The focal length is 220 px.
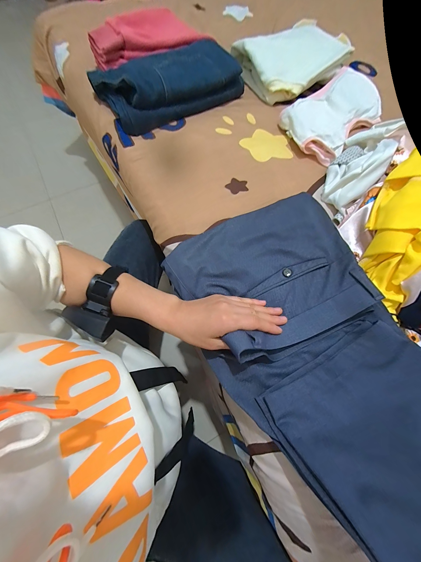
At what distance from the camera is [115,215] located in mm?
1159

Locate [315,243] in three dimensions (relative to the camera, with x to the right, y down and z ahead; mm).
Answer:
(175, -62, 363)

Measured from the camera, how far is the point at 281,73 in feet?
1.708

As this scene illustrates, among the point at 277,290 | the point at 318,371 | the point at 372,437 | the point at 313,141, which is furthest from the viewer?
the point at 313,141

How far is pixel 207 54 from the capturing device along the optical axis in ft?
1.723

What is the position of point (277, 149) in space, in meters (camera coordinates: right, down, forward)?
(0.150, -0.296, 0.488)

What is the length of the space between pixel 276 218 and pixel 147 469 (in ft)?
1.273

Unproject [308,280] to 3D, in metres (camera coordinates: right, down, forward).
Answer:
(0.157, 0.000, 0.348)

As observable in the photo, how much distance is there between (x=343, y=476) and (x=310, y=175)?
1.614 feet

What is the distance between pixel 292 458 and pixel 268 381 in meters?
0.086

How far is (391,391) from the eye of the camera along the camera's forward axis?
0.904ft

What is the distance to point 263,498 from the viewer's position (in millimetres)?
343

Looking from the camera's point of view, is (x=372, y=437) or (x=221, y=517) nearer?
(x=372, y=437)

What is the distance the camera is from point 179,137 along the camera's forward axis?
1.606ft

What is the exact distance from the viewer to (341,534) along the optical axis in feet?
0.855

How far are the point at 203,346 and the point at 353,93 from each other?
672 mm

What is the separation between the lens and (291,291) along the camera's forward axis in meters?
0.347

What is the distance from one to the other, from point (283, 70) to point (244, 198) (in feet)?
1.214

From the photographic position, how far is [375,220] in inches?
13.79

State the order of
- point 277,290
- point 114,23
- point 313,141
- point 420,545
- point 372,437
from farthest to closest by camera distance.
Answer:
point 114,23, point 313,141, point 277,290, point 372,437, point 420,545

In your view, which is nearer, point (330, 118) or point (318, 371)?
point (318, 371)

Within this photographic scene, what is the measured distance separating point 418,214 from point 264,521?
52.3 cm

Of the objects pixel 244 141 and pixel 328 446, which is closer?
pixel 328 446
